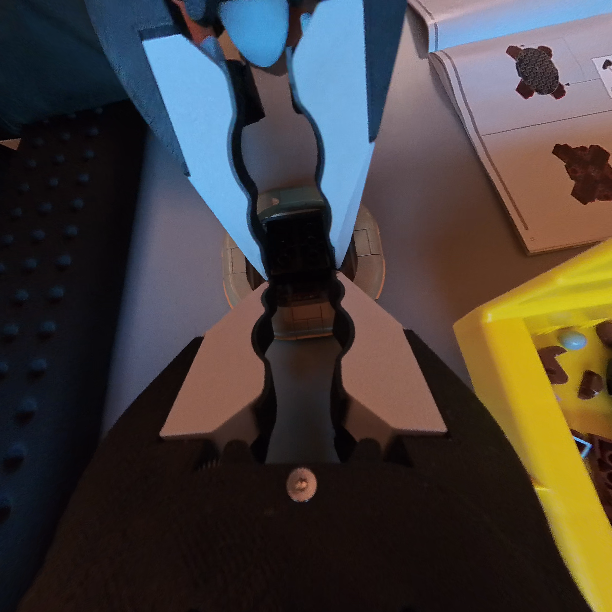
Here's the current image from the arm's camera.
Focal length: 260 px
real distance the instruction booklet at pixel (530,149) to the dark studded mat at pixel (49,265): 33 centimeters
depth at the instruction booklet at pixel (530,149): 18 centimeters
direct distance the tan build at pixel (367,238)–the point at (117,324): 17 centimeters
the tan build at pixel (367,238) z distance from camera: 15 centimeters
